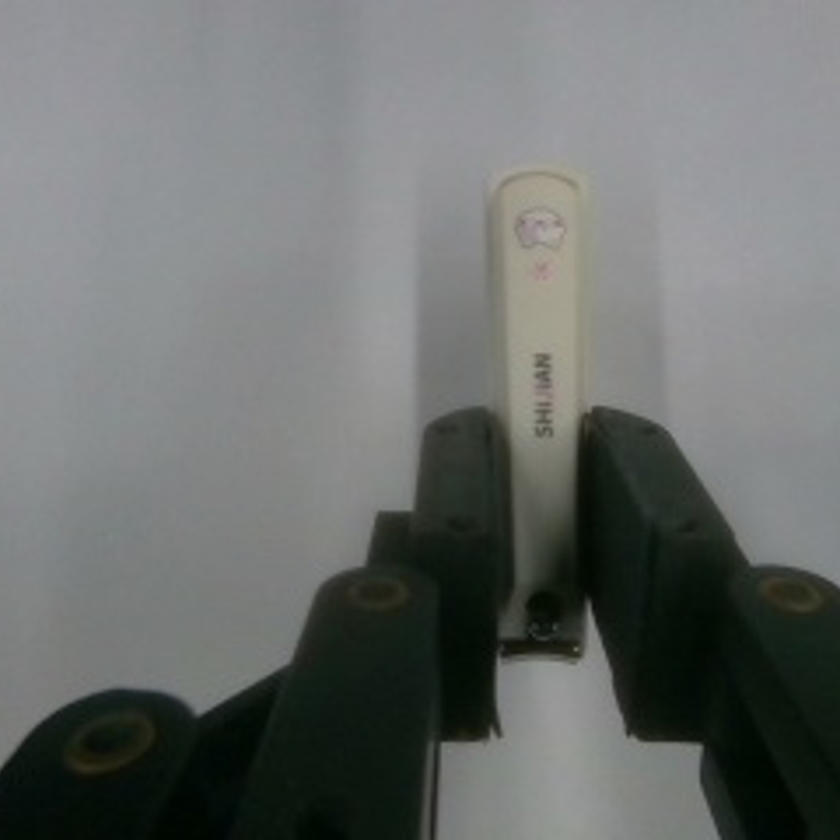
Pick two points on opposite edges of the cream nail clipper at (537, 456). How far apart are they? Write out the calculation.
Physical span ≈ 5.8 cm
Endpoints: (537, 169), (537, 656)
Apparent span = 656 − 169 = 487 px
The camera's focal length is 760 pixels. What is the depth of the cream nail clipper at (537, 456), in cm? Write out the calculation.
Depth = focal length × physical span / apparent span = 760 × 5.8 / 487 = 9.1 cm
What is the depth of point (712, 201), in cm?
14.8
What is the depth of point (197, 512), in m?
0.14
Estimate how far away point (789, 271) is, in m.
0.15
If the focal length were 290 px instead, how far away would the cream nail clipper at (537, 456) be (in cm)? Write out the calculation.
Depth = focal length × physical span / apparent span = 290 × 5.8 / 487 = 3.5 cm
